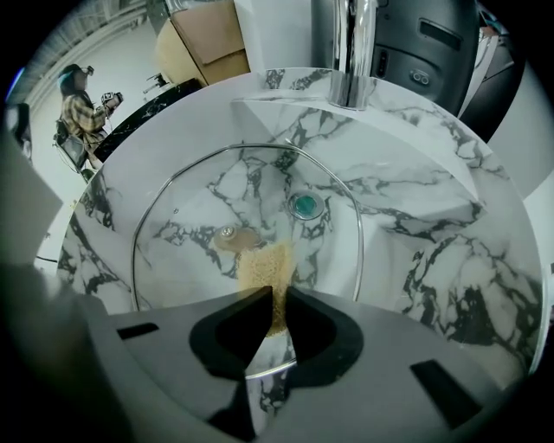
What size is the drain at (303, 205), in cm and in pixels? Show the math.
Real span ≈ 5.8 cm
Edge pixels: (288, 205), (324, 205)
Span in the image = 324 - 288 = 36 px
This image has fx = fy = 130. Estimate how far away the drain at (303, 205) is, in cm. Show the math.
Distance = focal length * real span / span in the image = 130 * 5.8 / 36 = 20.9 cm
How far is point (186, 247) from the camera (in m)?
0.193
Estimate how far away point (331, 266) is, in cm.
15.9
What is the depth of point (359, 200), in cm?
17.3
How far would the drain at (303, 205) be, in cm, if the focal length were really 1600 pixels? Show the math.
Distance = focal length * real span / span in the image = 1600 * 5.8 / 36 = 257.8 cm
